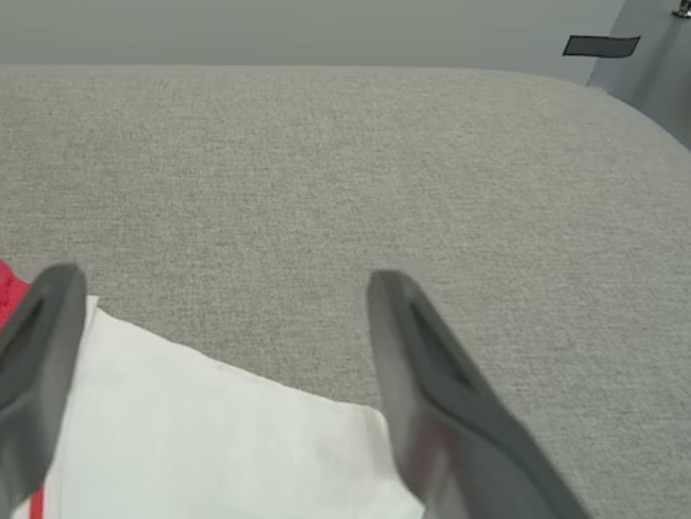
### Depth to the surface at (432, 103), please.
41.4cm

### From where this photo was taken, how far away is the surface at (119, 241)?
26.9cm

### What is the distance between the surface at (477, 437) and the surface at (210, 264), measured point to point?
20.1cm

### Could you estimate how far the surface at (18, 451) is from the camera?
7.6cm

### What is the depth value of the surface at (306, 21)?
61.2cm

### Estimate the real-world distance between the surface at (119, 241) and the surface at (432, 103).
21.5cm

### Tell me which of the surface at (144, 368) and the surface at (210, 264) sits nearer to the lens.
the surface at (144, 368)

